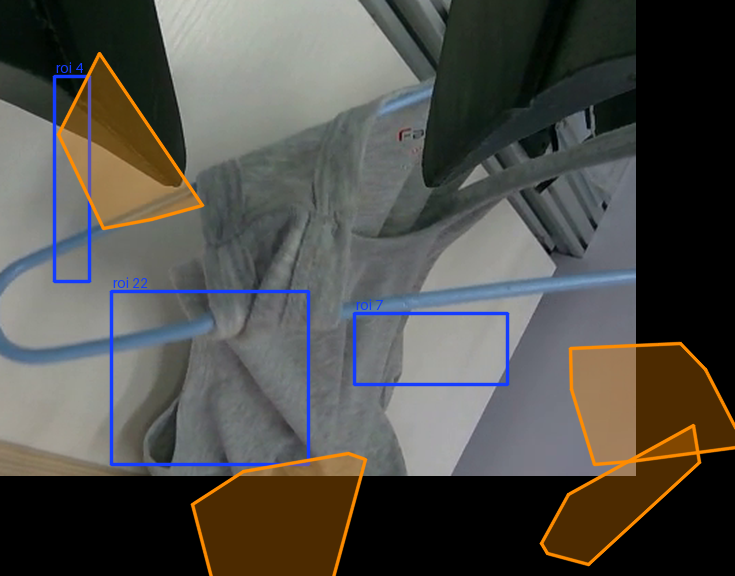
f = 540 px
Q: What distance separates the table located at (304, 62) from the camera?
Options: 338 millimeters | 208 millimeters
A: 338 millimeters
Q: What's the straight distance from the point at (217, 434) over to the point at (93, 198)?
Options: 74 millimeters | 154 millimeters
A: 154 millimeters
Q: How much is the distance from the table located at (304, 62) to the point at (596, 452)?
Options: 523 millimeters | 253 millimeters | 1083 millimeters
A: 523 millimeters
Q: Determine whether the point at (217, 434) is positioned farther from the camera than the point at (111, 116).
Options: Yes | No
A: Yes
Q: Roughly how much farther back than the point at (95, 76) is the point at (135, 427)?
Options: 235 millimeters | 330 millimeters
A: 235 millimeters
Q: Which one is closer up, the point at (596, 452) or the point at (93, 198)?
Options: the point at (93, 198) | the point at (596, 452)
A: the point at (93, 198)
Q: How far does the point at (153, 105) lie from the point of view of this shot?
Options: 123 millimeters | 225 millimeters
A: 123 millimeters
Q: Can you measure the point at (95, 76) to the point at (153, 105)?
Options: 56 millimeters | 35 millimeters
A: 35 millimeters
